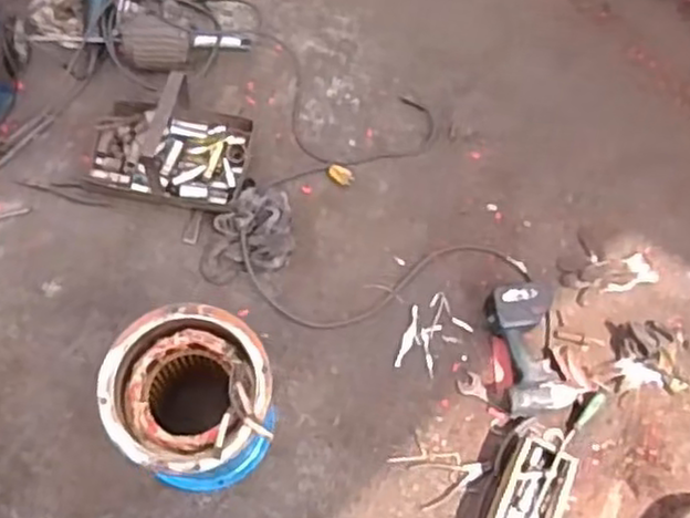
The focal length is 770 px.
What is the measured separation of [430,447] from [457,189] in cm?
53.4

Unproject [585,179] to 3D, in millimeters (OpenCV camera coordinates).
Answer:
(512, -169, 1659)

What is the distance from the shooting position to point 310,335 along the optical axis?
1497 mm

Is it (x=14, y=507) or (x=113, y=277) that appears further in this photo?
(x=113, y=277)

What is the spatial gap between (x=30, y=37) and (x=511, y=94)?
104.8 cm

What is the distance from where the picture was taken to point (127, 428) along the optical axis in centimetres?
115.1

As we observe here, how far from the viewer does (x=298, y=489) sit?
1402 millimetres

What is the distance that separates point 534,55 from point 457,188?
0.378 m

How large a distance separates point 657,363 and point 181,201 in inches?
38.11

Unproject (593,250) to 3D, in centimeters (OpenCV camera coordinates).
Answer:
(50.6, -1.7, 159.0)

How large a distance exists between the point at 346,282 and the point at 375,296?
0.064 metres

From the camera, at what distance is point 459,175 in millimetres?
1635

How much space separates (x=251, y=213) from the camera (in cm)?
152.3

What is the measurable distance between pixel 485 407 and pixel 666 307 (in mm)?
417

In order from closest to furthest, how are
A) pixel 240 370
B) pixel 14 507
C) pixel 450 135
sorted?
pixel 240 370, pixel 14 507, pixel 450 135

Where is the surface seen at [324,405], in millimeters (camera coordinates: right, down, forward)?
(-39, 277, 1462)

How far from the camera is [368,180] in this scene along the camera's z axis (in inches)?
63.79

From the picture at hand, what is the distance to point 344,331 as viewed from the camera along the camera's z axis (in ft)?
4.944

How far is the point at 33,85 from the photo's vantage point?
1.619 metres

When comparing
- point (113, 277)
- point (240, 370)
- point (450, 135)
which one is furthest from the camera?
point (450, 135)

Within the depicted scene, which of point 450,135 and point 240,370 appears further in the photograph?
point 450,135

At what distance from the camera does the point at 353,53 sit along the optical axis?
5.643ft
